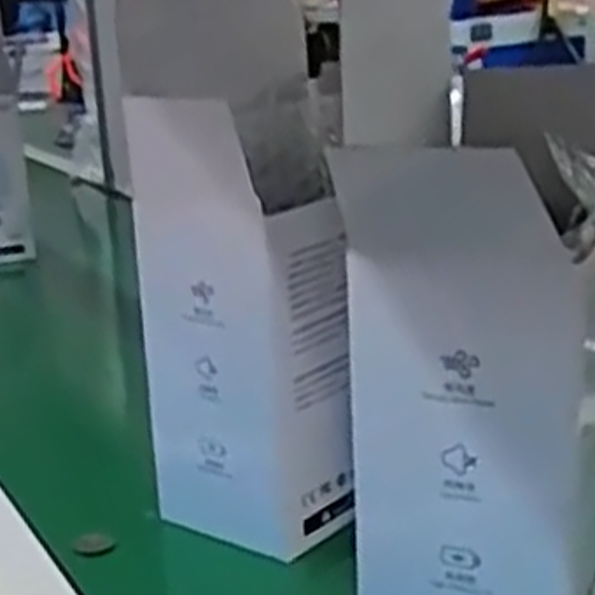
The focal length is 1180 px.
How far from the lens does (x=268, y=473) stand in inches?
24.79

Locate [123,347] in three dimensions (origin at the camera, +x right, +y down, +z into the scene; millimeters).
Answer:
(-226, 65, 1522)

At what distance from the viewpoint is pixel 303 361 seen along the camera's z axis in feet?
2.00

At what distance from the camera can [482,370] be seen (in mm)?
474

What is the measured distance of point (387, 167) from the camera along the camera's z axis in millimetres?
452

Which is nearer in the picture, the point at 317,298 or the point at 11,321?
the point at 317,298

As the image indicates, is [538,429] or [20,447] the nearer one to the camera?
[538,429]

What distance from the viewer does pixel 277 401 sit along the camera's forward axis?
24.24 inches

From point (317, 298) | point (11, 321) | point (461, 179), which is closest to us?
point (461, 179)

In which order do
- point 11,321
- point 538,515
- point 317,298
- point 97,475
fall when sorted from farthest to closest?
point 97,475 > point 11,321 > point 317,298 > point 538,515

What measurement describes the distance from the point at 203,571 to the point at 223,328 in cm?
13.3

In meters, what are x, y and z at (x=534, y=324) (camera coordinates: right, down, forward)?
(0.091, 0.011, 0.465)

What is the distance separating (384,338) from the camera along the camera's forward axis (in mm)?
486

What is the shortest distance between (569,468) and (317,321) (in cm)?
17.1

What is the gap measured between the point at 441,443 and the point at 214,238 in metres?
0.17

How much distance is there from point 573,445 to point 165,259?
23.6cm

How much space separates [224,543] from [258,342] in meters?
0.12

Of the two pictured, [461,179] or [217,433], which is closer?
[461,179]

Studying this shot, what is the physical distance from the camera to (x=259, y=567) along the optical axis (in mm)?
627

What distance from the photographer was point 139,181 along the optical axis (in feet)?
1.97

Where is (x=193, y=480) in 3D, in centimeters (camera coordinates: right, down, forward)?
(-5.7, 10.0, 64.3)

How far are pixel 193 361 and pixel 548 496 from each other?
0.21 meters

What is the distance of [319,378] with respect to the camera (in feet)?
2.02
